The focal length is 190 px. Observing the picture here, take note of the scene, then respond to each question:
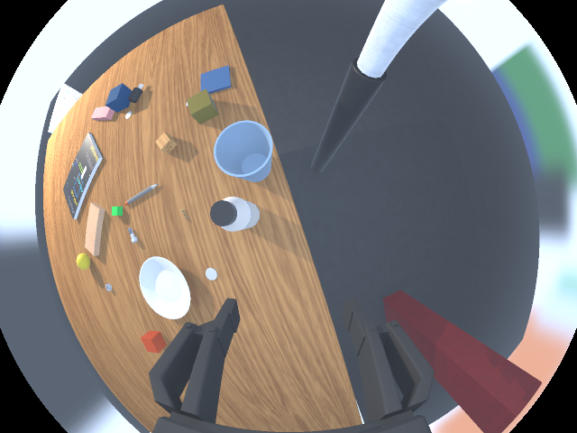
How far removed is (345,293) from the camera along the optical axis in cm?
126.2

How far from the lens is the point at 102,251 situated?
1.132ft

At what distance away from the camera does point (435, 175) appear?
1.26 metres

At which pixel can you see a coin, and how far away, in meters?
(211, 273), 0.340 meters

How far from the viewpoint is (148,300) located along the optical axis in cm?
32.3

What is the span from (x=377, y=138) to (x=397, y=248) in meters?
0.84

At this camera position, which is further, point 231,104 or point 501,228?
point 501,228

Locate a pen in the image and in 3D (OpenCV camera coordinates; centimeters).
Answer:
(140, 194), at (-32.6, -4.9, 33.4)

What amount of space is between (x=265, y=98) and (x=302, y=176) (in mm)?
686

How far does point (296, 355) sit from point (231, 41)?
30.94 inches

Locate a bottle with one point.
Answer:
(229, 213)

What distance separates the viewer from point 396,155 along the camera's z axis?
1.26 metres

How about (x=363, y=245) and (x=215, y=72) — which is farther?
(x=363, y=245)

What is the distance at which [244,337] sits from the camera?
340 mm

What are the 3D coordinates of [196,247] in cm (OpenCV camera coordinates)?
(-18.0, 6.1, 34.2)

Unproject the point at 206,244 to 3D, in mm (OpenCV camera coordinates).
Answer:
(-156, 52, 342)

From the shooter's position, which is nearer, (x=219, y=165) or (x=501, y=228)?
(x=219, y=165)

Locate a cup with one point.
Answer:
[244,151]

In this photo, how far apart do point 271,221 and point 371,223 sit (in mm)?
1109

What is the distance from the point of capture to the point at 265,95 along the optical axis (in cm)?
127.6

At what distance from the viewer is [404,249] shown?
1.26m

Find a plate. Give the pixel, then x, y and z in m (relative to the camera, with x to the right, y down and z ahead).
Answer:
[164, 288], at (-0.270, 0.156, 0.338)

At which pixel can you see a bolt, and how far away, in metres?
[132,235], 0.333 metres
